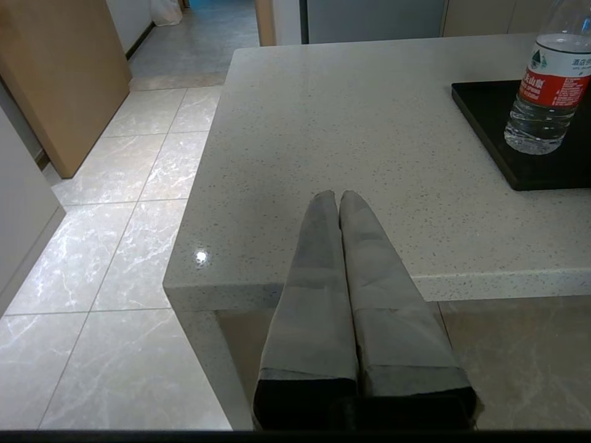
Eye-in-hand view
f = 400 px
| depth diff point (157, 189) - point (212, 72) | -114 cm |
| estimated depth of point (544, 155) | 48 cm |
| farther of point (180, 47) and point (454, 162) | point (180, 47) |
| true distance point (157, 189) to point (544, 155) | 176 cm |
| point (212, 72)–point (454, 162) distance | 293 cm |
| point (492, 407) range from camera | 108 cm |
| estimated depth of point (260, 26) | 255 cm |
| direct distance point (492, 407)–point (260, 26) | 241 cm |
